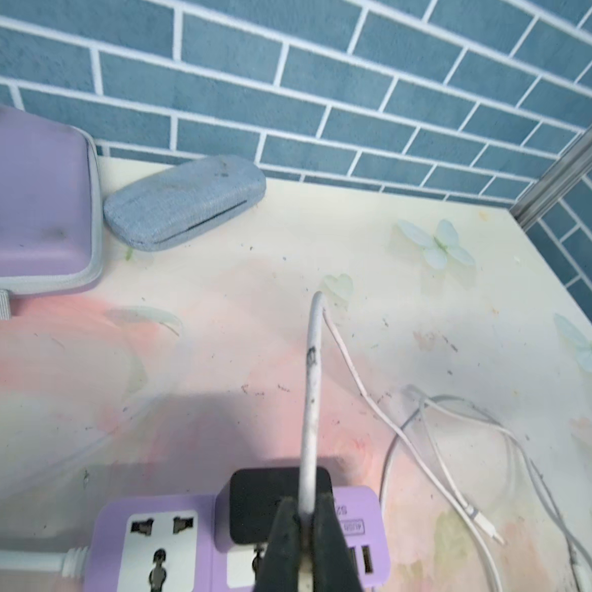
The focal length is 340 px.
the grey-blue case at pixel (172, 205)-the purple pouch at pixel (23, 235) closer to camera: purple pouch
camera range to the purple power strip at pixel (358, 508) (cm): 20.4
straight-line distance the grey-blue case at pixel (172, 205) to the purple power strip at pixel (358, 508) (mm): 254
